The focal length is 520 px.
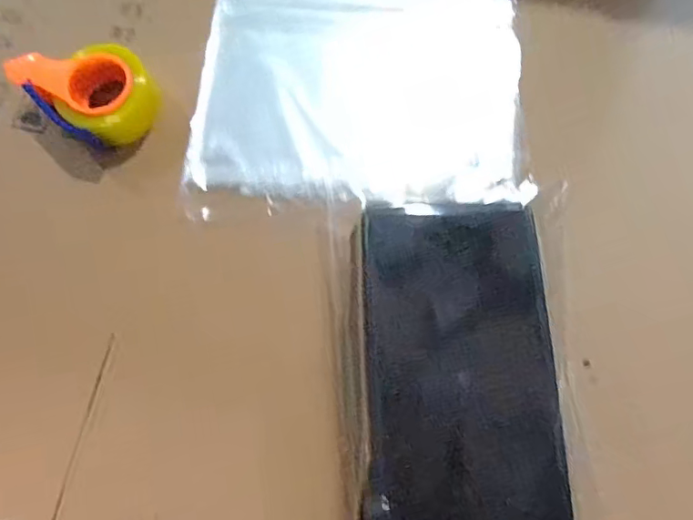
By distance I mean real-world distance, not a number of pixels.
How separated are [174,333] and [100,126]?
0.256 meters

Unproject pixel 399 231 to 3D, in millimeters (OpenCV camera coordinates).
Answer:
(48, -27, 470)

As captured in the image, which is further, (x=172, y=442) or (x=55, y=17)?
(x=55, y=17)

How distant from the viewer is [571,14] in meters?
0.631

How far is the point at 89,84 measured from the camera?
0.610 m

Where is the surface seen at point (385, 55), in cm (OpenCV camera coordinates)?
(5.1, -26.8, 65.9)

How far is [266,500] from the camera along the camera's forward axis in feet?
2.031

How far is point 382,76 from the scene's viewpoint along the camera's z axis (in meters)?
0.654

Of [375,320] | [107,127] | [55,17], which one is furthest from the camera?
[55,17]

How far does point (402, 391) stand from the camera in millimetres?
451

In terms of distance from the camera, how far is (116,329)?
602 mm

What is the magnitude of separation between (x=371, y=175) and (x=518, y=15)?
0.972ft

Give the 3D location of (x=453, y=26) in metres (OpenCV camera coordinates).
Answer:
(0.139, -0.302, 0.647)

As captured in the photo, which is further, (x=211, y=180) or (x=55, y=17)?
(x=55, y=17)

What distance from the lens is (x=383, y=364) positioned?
454 mm

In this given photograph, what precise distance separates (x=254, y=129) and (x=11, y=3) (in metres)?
0.393

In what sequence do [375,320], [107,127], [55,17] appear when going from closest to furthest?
[375,320]
[107,127]
[55,17]

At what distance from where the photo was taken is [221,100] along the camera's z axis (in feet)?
2.098

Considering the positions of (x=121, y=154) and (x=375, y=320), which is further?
(x=121, y=154)

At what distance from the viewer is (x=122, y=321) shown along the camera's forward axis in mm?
604

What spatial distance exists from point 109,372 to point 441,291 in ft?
1.255

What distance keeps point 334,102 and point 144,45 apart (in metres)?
0.264

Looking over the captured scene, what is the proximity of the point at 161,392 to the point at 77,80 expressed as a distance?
1.238ft
